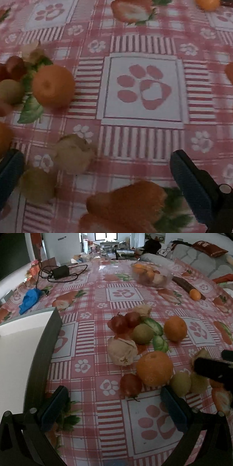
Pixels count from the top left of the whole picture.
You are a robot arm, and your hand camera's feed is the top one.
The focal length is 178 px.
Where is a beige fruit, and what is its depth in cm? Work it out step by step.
Location: (76, 154)
Opposite edges: (55, 143), (89, 166)
Size in pixels = sqrt((89 - 55)^2 + (166 - 143)^2) = 41 px
True size ≈ 2.8 cm
Distance = focal length * true size / size in pixels = 178 * 2.8 / 41 = 12.2 cm
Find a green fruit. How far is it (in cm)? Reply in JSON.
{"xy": [37, 185], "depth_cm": 11.2}
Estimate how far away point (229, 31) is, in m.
0.160
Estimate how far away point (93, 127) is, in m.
0.141
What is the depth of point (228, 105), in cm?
12.6
